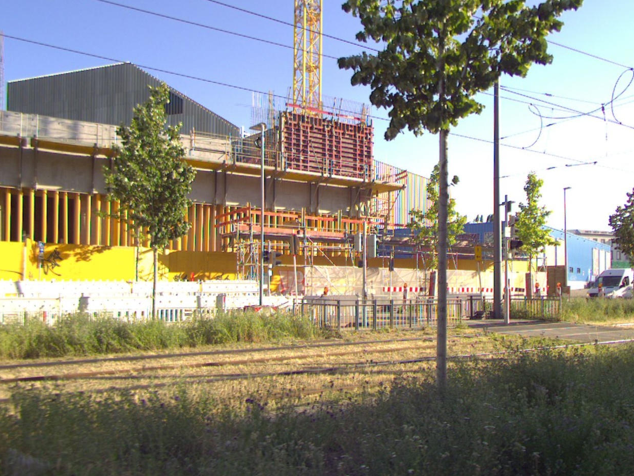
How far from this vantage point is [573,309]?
2011 cm

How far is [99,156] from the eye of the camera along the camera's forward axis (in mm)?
26234

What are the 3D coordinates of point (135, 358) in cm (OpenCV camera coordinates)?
(-352, 225, 970)

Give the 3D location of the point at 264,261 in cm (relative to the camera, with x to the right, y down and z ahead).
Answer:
(-290, 128, 2782)

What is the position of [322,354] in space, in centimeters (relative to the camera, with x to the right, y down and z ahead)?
(10, 227, 1002)

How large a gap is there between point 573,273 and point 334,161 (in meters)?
57.1

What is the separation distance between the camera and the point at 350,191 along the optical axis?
33.7 metres

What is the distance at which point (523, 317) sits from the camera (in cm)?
1812

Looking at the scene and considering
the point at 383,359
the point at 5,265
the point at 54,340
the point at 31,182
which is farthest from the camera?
the point at 31,182

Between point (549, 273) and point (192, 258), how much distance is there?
2792 cm

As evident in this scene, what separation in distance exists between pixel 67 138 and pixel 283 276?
41.1ft

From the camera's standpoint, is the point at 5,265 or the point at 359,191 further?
the point at 359,191

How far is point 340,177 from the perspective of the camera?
32.0 metres

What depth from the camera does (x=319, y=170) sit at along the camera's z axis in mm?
30452

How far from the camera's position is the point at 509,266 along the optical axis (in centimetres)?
3754

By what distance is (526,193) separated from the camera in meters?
34.6

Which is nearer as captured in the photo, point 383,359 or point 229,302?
point 383,359

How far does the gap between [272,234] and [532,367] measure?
77.1ft

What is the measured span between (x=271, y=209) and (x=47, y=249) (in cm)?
1031

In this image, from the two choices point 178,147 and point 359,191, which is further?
point 359,191

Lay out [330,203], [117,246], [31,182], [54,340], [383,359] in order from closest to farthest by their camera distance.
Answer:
[383,359], [54,340], [117,246], [31,182], [330,203]

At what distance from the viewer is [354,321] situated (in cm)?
1423

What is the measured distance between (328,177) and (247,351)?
879 inches
